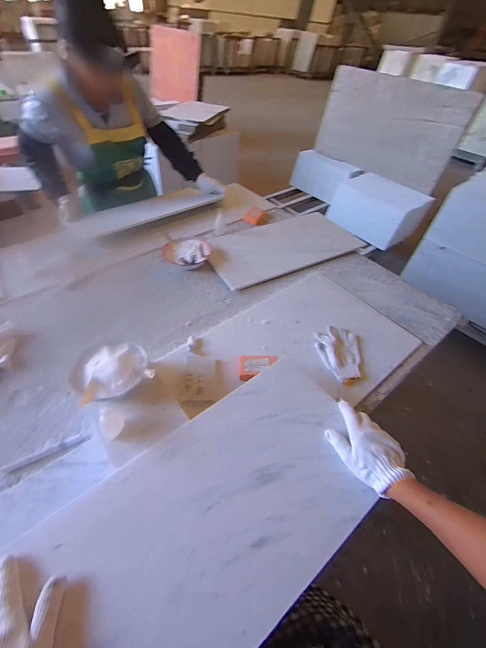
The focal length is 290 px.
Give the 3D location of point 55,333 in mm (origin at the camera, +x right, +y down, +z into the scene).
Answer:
(-516, 25, 811)

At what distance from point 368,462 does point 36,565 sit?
20.24 inches

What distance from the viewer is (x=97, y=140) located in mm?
1101

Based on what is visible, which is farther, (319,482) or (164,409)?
(164,409)

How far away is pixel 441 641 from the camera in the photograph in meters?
0.96

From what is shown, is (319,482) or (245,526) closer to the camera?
(245,526)

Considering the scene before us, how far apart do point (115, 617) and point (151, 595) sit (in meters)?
0.05

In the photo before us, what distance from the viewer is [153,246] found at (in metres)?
1.06

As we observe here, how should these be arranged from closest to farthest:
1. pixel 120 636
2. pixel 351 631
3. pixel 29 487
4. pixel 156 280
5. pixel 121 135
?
pixel 120 636
pixel 351 631
pixel 29 487
pixel 156 280
pixel 121 135

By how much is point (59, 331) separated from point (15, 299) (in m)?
0.22

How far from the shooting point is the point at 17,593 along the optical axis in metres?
0.38

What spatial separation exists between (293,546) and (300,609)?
13.4cm

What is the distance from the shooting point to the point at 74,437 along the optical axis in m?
0.62

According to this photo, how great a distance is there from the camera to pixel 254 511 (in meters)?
0.47

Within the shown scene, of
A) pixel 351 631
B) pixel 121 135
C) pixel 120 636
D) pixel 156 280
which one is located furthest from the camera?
pixel 121 135

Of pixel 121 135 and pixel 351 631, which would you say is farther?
pixel 121 135

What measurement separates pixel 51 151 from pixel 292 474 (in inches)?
52.61

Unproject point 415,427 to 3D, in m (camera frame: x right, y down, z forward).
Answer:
(0.909, 0.544, 1.552)

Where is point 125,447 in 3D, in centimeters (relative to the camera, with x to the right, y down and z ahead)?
(-21.6, 22.6, 54.0)

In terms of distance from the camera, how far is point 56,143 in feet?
3.50

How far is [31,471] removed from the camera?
1.898 ft

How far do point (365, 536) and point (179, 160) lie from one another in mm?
1778

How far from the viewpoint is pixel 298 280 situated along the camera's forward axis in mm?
1016
